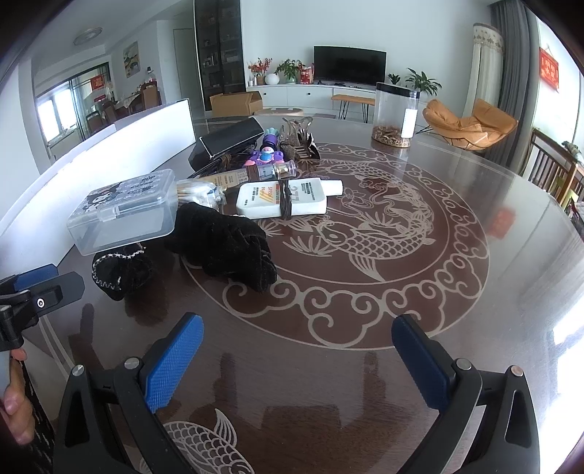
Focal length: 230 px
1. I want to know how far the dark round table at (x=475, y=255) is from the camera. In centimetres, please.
17.2 centimetres
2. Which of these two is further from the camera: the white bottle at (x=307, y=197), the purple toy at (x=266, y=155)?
the purple toy
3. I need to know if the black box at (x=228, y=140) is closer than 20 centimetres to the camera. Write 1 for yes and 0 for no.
0
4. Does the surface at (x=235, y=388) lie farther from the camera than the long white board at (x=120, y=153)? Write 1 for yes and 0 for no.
0
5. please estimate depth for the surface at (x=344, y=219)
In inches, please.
8.2 inches
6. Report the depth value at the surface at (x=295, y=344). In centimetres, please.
12.9 centimetres
